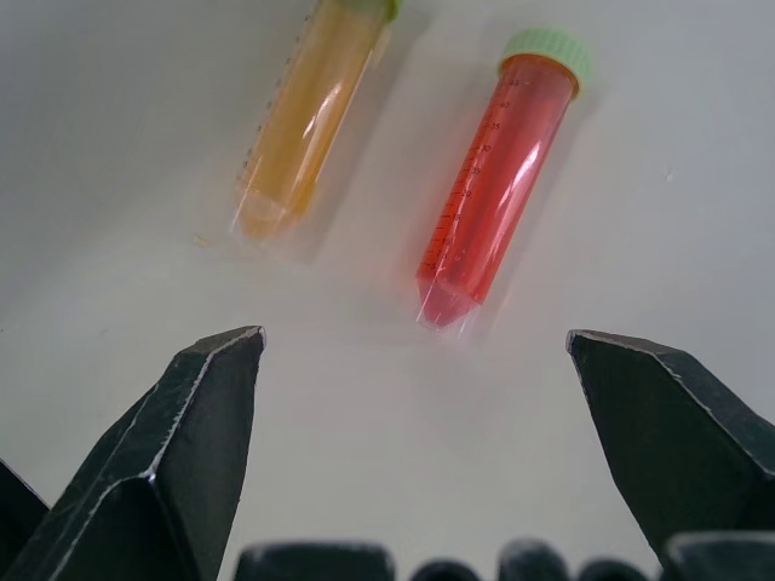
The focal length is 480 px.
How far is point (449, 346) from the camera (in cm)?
20.0
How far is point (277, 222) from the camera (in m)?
0.191
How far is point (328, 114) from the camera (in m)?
0.184
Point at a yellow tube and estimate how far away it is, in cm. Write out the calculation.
Position in the image: (309, 114)
Edge pixels: (276, 95), (339, 125)
Apparent span = √((339 - 276)² + (125 - 95)²) = 70 px
Real span ≈ 2.8 cm
Distance from the camera = focal length · real span / apparent span = 480 · 2.8 / 70 = 19.2 cm
